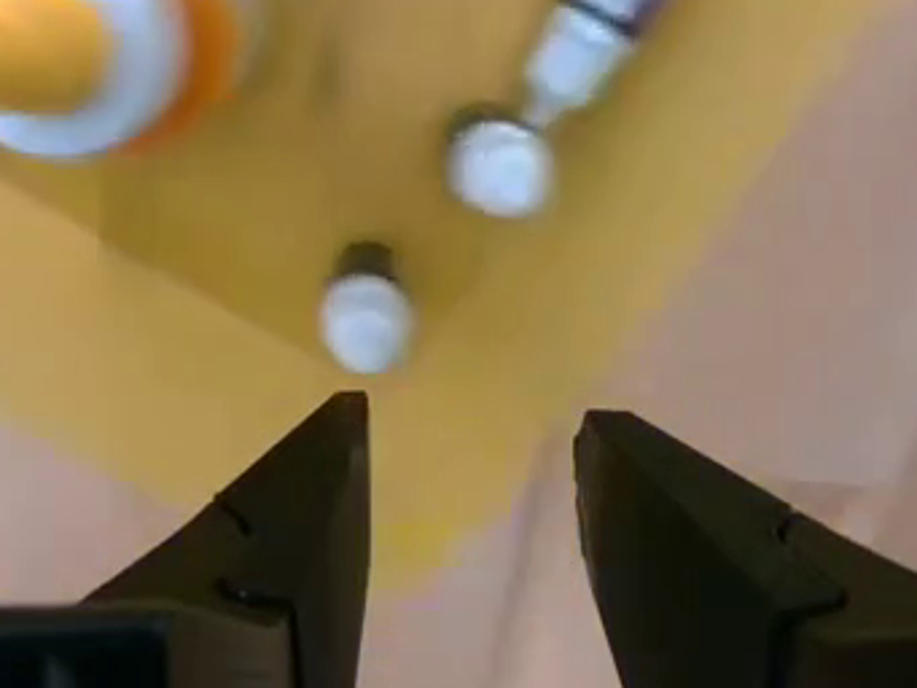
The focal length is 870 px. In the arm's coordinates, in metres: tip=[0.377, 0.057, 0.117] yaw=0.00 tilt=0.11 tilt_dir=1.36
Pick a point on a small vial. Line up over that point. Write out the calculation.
Small vial: at (364, 305)
Going straight down, the gripper lands at: (439, 258)
Error right in the image ~ -0.017 m
Error up in the image ~ -0.001 m
Image right, in the arm's axes = (cos(yaw), sin(yaw)) = (cos(0.00), sin(0.00)) = (1.000, 0.000)
Image up, in the arm's axes = (-sin(yaw), cos(yaw)) = (0.000, 1.000)
Move = error right * image right + error up * image up = -0.017 * (1.000, 0.000) + (-0.001) * (0.000, 1.000) = (-0.017, -0.001) m
Target = tip + move = (0.377, 0.057) + (-0.017, -0.001) = (0.360, 0.056) m
Length of the move = sqrt((-0.017)**2 + (-0.001)**2) = 0.017 m
Lined up to begin with (within 0.02 m)? 0.017 < 0.02, so yes
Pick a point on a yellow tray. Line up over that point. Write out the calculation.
Yellow tray: at (36, 278)
Going straight down, the gripper lands at: (439, 258)
Error right in the image ~ -0.097 m
Error up in the image ~ -0.004 m
Image right, in the arm's axes = (cos(yaw), sin(yaw)) = (cos(0.00), sin(0.00)) = (1.000, 0.000)
Image up, in the arm's axes = (-sin(yaw), cos(yaw)) = (0.000, 1.000)
Move = error right * image right + error up * image up = -0.097 * (1.000, 0.000) + (-0.004) * (0.000, 1.000) = (-0.097, -0.004) m
Target = tip + move = (0.377, 0.057) + (-0.097, -0.004) = (0.280, 0.053) m
Length of the move = sqrt((-0.097)**2 + (-0.004)**2) = 0.097 m
Lined up to begin with (within 0.02 m)? 0.097 >= 0.02, so no
